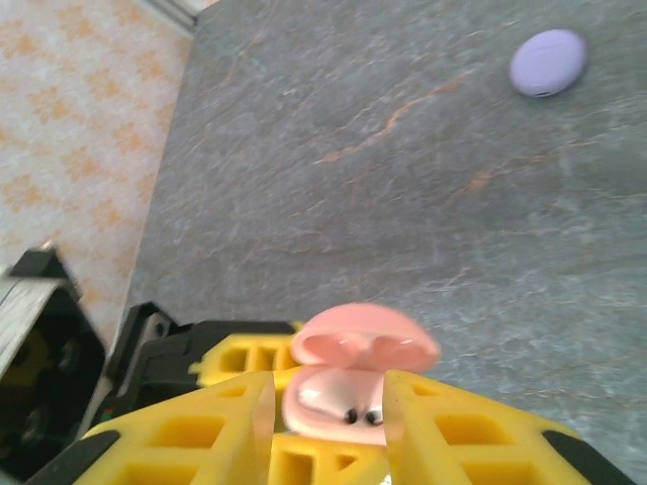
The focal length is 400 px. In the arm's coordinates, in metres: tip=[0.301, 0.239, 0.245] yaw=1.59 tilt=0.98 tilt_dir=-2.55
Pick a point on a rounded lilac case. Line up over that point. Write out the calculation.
Rounded lilac case: at (547, 62)
Spot straight below the gripper: (542, 374)
Offset right in the picture ≈ 0.042 m
Offset up in the picture ≈ 0.217 m
Picture right, in the arm's axes = (cos(yaw), sin(yaw)) = (cos(1.59), sin(1.59)) = (-0.019, 1.000)
Picture up, in the arm's axes = (-sin(yaw), cos(yaw)) = (-1.000, -0.019)
Move = offset right * picture right + offset up * picture up = 0.042 * (-0.019, 1.000) + 0.217 * (-1.000, -0.019) = (-0.218, 0.038) m
Goal = tip + move = (0.301, 0.239) + (-0.218, 0.038) = (0.083, 0.277) m
Distance to move = sqrt((-0.218)^2 + 0.038^2) = 0.221 m
Already lined up (within 0.02 m)? 0.221 >= 0.02, so no
